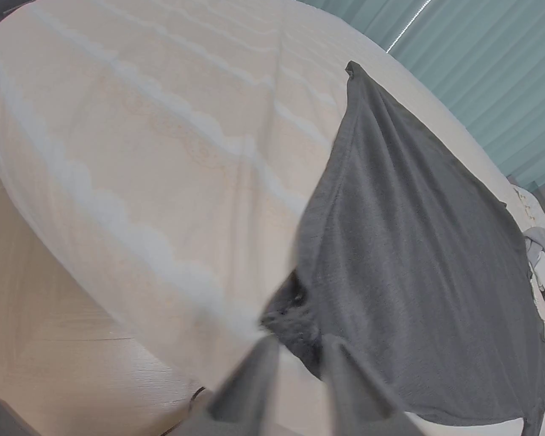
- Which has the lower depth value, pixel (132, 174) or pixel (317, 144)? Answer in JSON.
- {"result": "pixel (132, 174)"}
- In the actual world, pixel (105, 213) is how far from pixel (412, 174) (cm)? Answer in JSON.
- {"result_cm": 27.0}
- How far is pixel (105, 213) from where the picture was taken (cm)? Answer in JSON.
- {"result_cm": 9.5}
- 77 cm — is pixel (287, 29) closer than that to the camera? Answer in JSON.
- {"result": true}
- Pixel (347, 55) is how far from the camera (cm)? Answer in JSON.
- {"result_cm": 39.3}
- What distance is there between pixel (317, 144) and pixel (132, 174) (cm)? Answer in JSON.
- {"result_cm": 13.5}
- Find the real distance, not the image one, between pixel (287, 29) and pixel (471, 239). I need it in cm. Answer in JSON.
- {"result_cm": 46.4}
